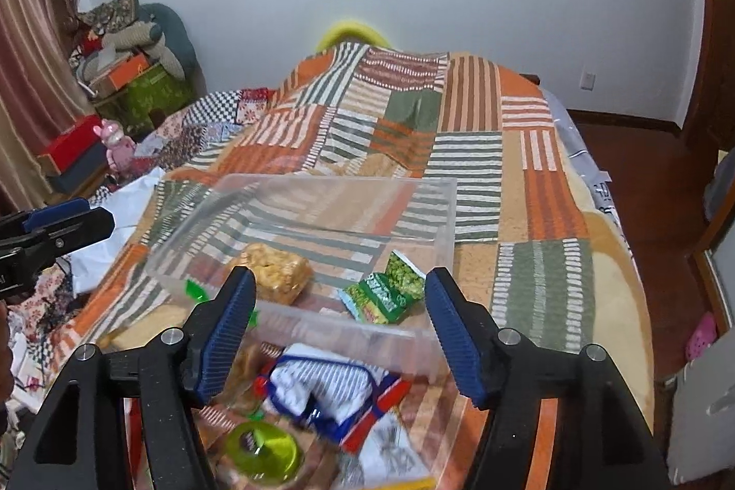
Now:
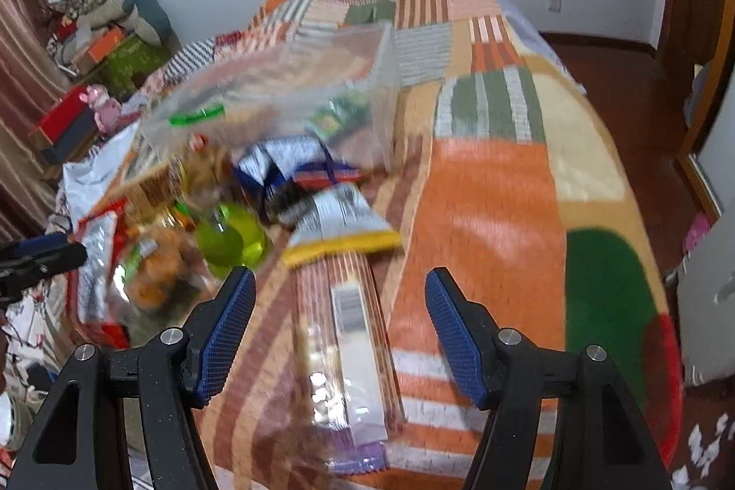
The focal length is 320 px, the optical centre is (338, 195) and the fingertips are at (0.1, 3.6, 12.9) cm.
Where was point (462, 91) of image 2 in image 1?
[520, 272]
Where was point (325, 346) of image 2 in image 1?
out of view
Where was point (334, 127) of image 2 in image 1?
[378, 318]
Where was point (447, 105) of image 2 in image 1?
[503, 296]
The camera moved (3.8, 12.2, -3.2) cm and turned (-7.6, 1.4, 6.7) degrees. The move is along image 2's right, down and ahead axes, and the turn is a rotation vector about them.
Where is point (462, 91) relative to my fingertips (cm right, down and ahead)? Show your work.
Same point in image 1: (520, 272)
Lens distortion: too large to triangulate
Depth by eye ≈ 28.5 cm
Right of the camera ≈ 12.2 cm
Down from the camera ≈ -10.3 cm
From the fingertips = (right, down, depth) − fingertips = (12.2, -10.3, 28.5) − (0.1, 3.6, 12.9) = (12.1, -13.9, 15.6) cm
If I closed now, would that point be between the fingertips? no
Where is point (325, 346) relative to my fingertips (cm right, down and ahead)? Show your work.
Same point in image 1: out of view, so can't triangulate
Depth by eye ≈ 13.2 cm
Right of the camera ≈ -0.6 cm
Down from the camera ≈ 6.8 cm
From the fingertips = (right, down, depth) − fingertips = (-0.6, 6.8, 13.2) − (0.1, 3.6, 12.9) = (-0.7, 3.2, 0.3) cm
If I closed now, would that point be between the fingertips? no
